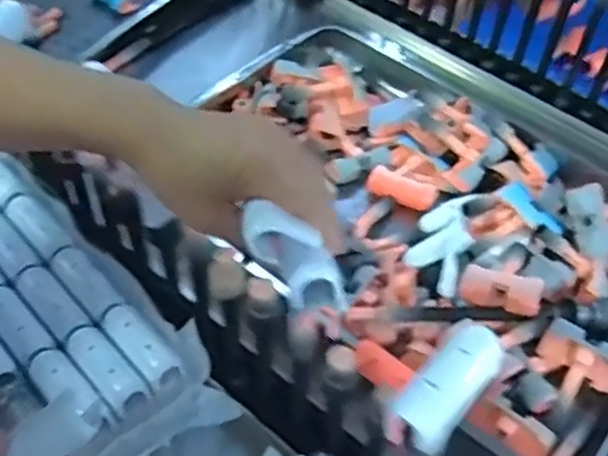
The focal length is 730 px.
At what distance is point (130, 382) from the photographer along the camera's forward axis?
542mm

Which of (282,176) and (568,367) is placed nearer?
(282,176)

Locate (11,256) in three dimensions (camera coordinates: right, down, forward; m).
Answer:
(-0.247, 0.024, 0.623)

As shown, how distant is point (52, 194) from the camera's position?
670mm

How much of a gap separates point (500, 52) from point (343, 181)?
0.32 m

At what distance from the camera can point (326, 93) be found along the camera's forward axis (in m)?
0.89

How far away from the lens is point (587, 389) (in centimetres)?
69.1

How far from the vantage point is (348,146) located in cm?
87.2

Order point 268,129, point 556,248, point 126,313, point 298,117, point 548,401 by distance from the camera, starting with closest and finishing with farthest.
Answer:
point 268,129
point 126,313
point 548,401
point 556,248
point 298,117

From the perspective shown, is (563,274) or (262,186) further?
(563,274)

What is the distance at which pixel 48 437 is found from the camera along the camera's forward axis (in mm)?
432

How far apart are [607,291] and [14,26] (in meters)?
0.62

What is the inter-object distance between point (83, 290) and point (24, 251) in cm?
7.5

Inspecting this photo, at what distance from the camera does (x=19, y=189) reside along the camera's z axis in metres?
0.67

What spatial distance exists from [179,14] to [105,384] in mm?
646

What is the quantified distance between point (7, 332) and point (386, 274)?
0.36 meters

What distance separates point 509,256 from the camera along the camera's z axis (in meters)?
0.76

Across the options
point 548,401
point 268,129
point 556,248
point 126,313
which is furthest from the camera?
point 556,248

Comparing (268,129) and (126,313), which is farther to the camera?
(126,313)

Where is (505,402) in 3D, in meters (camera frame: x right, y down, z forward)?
(0.179, 0.155, 0.648)

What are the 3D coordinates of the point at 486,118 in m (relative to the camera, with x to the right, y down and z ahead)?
(0.215, -0.129, 0.856)

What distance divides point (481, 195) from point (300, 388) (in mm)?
358

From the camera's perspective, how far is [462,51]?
1.04 meters
